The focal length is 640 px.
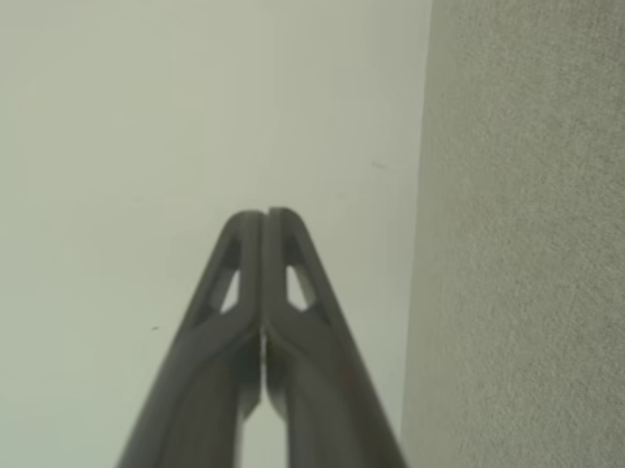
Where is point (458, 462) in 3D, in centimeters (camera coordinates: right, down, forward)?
(8.6, 13.5, 38.7)

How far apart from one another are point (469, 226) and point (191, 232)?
14.02 inches

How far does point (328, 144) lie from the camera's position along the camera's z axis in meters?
0.62

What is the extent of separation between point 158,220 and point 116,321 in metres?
0.13

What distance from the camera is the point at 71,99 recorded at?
0.59 metres

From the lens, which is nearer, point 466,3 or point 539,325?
point 539,325

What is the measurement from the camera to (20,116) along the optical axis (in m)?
0.59

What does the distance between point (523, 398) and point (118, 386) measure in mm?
533

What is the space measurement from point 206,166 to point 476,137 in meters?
0.34

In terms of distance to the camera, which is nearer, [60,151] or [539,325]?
[539,325]

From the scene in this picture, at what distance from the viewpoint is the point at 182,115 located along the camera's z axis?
23.75 inches

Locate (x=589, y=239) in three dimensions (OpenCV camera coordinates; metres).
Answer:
(0.103, 0.002, 0.241)

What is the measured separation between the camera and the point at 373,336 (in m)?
0.71

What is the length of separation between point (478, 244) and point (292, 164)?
30.7 centimetres

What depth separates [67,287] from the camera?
26.17 inches

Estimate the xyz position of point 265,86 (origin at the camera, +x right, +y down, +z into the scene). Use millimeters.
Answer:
(-45, -140, 597)

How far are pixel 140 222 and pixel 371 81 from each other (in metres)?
0.27

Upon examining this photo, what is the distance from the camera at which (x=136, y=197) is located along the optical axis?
24.88 inches

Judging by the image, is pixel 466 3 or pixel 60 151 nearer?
pixel 466 3

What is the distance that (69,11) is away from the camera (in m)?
0.56

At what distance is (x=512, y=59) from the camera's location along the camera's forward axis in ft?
1.00

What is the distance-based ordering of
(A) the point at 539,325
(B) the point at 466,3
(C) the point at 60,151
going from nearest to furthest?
(A) the point at 539,325 → (B) the point at 466,3 → (C) the point at 60,151

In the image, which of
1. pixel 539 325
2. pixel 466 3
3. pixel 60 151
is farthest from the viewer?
pixel 60 151
